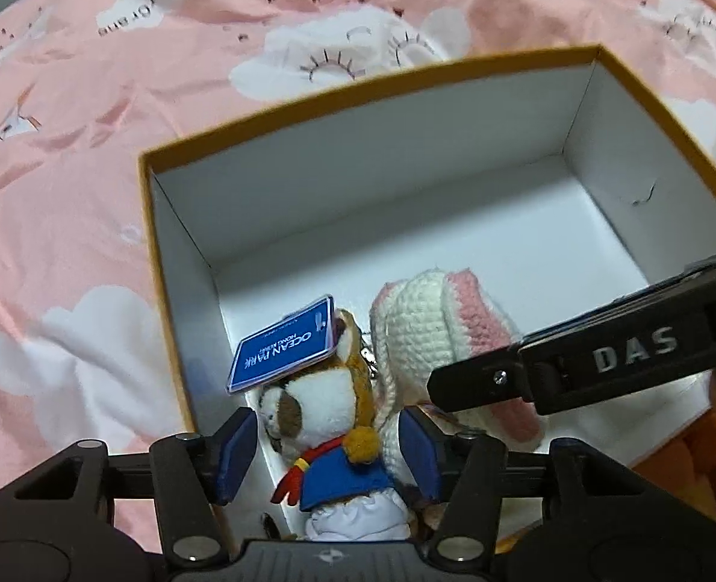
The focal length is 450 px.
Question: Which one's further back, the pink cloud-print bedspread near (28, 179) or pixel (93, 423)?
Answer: The pink cloud-print bedspread near (28, 179).

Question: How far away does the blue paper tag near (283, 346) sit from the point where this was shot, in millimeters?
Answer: 207 mm.

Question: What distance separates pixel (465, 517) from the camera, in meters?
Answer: 0.069 m.

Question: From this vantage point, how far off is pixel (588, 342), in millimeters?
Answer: 98 mm.

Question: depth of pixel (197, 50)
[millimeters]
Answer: 400 mm.

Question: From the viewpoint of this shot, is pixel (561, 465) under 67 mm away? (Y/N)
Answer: N.

